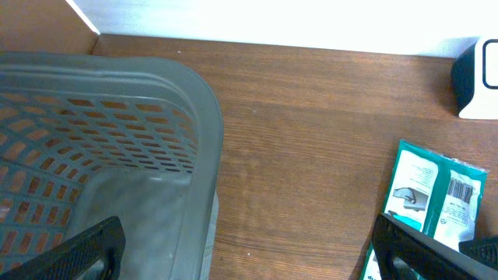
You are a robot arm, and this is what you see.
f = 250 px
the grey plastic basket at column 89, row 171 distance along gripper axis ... 29.7 centimetres
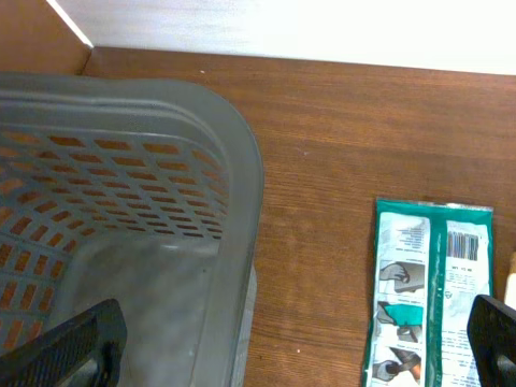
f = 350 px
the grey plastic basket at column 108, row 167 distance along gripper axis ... 17.7 centimetres
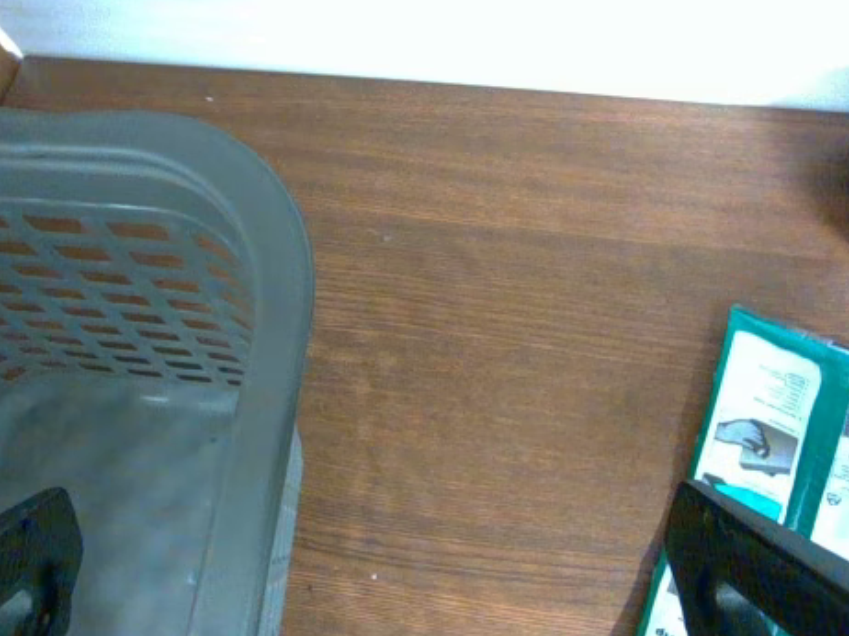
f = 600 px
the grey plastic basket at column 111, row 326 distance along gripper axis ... 23.9 centimetres
